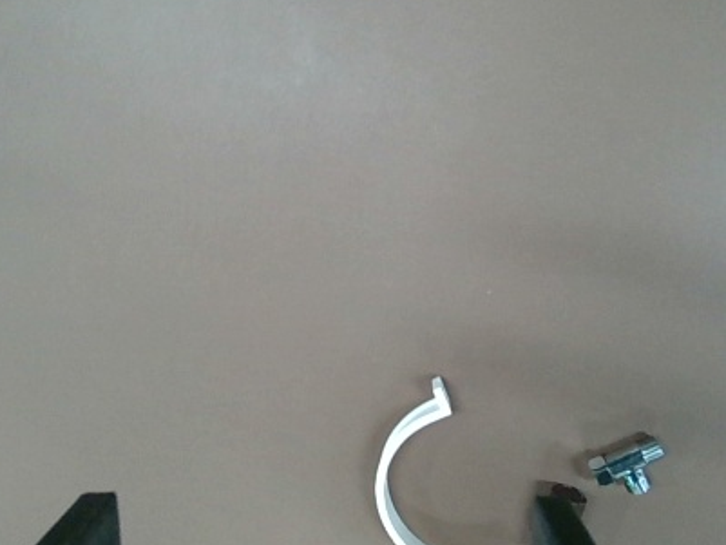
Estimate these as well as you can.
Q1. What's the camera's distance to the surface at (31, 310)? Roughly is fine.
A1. It's 636 millimeters away.

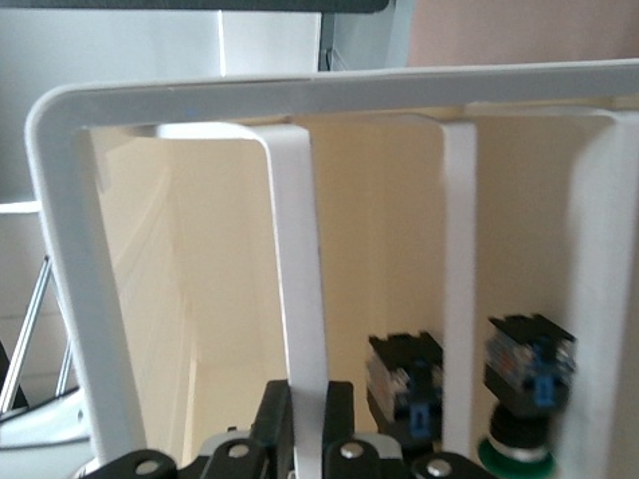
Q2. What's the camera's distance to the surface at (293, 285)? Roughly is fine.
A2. It's 153 millimeters away.

